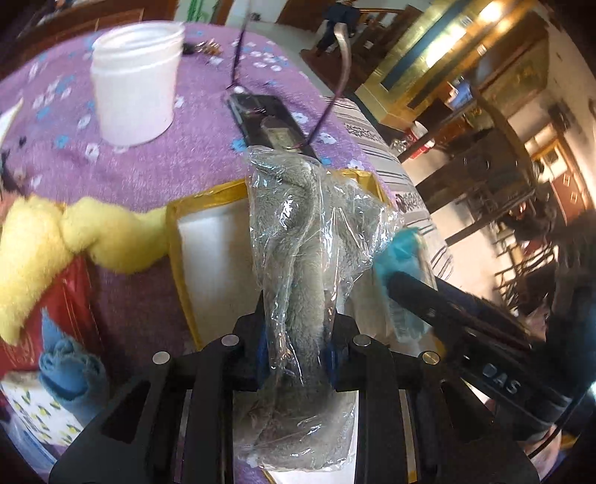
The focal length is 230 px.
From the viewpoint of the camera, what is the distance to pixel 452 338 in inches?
3.13

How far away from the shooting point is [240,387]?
0.068 meters

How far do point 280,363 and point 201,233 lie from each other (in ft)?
0.332

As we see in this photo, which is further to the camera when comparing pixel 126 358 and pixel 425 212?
pixel 425 212

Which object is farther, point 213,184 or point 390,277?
point 213,184

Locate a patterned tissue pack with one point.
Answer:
(41, 421)

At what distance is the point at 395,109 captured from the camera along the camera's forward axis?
1576 millimetres

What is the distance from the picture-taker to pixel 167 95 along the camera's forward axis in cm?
14.8

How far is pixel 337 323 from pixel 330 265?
0.092ft

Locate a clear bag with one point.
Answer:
(298,261)

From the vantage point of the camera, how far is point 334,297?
103 millimetres

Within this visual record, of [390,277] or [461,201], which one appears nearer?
[390,277]

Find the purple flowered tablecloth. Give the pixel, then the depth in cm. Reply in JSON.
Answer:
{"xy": [209, 97], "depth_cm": 23.1}

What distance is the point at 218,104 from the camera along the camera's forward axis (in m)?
0.232

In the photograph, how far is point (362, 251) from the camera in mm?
120

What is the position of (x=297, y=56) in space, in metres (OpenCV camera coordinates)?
(0.029, -2.399, 2.206)

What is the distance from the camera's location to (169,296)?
0.138m

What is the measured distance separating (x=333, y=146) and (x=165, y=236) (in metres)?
0.216

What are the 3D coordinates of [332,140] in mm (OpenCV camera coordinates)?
(47, -130, 265)

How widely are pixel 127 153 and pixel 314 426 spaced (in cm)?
24.7
